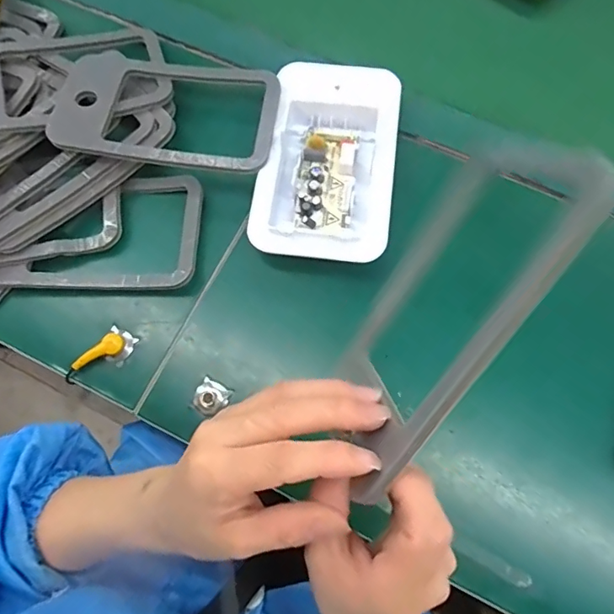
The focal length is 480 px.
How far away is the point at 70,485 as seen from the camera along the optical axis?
304mm

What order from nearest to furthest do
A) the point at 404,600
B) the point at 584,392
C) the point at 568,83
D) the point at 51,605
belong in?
the point at 404,600 < the point at 51,605 < the point at 584,392 < the point at 568,83

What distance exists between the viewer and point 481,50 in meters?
0.49

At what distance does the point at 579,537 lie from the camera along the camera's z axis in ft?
1.06

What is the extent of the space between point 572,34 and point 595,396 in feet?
1.10

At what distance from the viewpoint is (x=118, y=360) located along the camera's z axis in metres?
0.37

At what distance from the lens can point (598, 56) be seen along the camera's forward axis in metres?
0.45

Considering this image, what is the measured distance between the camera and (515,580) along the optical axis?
31.2 centimetres

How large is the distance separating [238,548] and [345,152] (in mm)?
288

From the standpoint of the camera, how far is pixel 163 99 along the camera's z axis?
0.41m

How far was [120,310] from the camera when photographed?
381 millimetres

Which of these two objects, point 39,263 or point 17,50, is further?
point 17,50

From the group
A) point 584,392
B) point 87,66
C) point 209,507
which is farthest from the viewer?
point 87,66

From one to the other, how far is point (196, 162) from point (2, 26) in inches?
9.15

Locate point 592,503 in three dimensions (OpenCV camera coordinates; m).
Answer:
(0.201, 0.138, 0.336)

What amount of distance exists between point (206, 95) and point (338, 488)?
0.35m

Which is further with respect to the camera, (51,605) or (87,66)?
(87,66)

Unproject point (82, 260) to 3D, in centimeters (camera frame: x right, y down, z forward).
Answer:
(-18.1, -3.7, 39.5)

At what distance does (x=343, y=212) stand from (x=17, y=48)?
1.040ft

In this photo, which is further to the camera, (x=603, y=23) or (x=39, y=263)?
(x=603, y=23)

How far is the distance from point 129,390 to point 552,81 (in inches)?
18.95

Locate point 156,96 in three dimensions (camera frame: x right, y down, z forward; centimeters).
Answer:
(-12.5, -17.4, 40.7)

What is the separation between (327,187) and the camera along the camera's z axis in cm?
38.9
